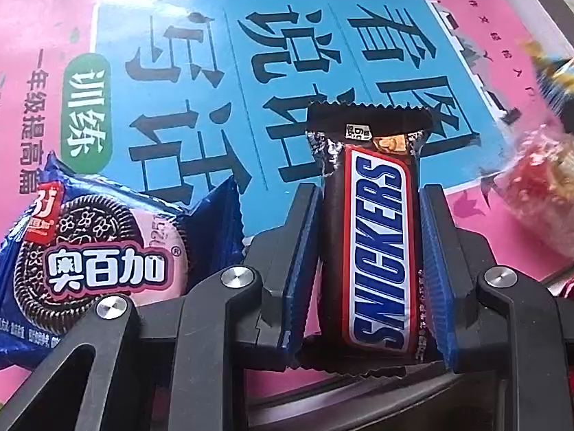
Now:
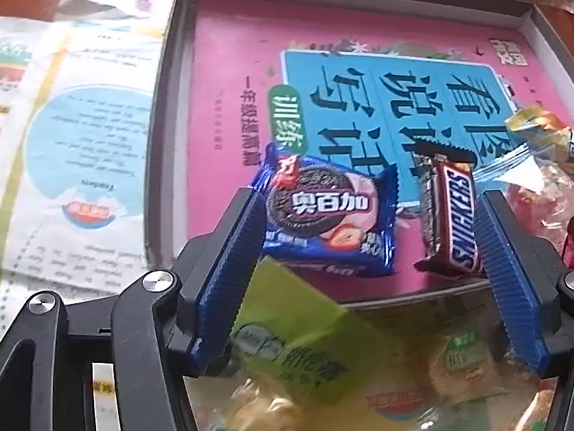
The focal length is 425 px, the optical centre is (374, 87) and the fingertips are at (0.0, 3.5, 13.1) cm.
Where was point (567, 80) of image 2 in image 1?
[534, 2]
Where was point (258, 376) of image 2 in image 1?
out of view
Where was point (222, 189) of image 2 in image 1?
out of view
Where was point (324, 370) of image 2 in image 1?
out of view
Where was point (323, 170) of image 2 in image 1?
[96, 205]
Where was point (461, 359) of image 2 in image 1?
out of view
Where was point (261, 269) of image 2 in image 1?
out of view
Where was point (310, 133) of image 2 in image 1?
[117, 128]
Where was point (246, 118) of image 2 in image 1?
[30, 115]
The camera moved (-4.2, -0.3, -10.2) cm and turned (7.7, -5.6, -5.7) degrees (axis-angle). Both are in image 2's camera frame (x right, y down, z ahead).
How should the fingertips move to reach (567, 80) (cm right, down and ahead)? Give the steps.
Match in image 1: (534, 2)
Lens distortion: too large to triangulate
Estimated depth ~ 33.1 cm
Right of the camera ~ 16.3 cm
Down from the camera ~ -0.5 cm
From the fingertips = (right, down, depth) - fingertips = (16.3, -0.5, 33.1) - (0.0, 3.5, 13.1) = (16.3, -4.0, 20.0) cm
Between the fingers? no
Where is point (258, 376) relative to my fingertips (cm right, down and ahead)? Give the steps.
Match in image 1: out of view, so can't triangulate
Estimated depth ~ 12.5 cm
Right of the camera ~ -4.2 cm
Down from the camera ~ 10.6 cm
From the fingertips = (right, down, depth) - fingertips = (-4.2, 10.6, 12.5) - (0.0, 3.5, 13.1) = (-4.2, 7.1, -0.6) cm
Between the fingers? no
